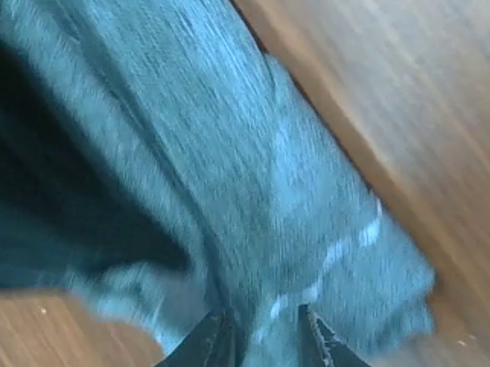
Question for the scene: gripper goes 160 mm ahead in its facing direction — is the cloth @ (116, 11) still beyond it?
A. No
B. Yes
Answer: A.
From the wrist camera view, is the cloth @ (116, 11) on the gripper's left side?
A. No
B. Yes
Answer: B.
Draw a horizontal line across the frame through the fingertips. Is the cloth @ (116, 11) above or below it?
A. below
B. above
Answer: B.
